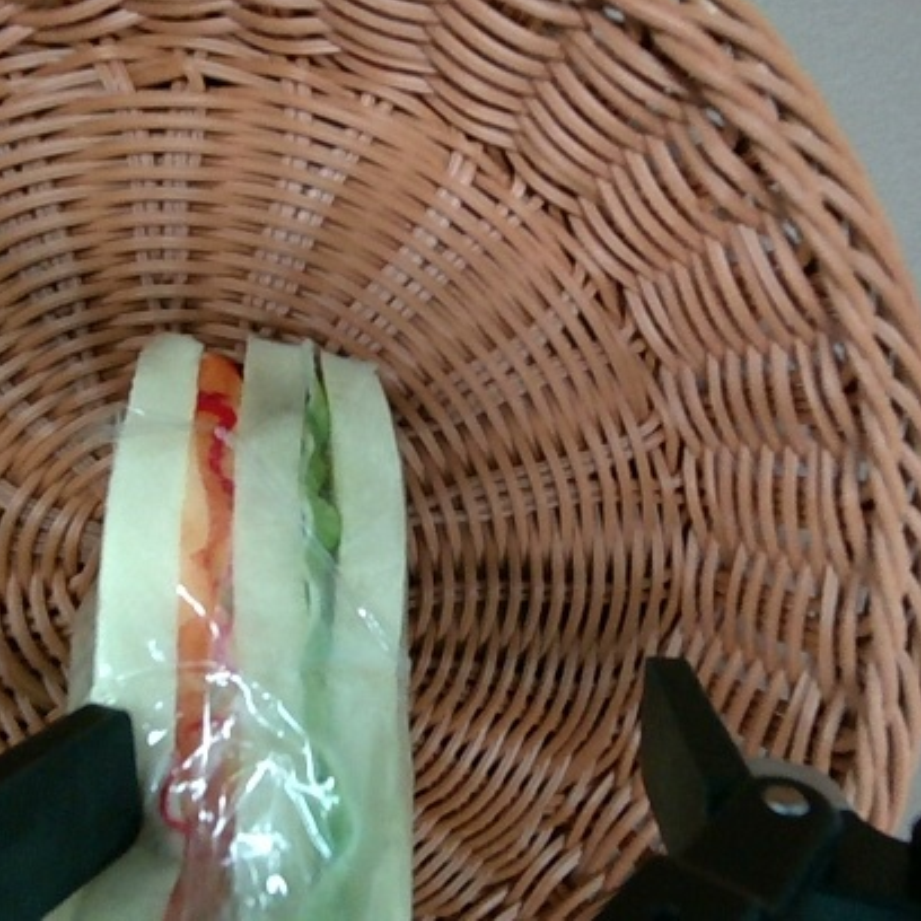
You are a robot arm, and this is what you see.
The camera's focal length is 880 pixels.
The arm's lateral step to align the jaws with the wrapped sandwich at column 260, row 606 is 0.02 metres left.
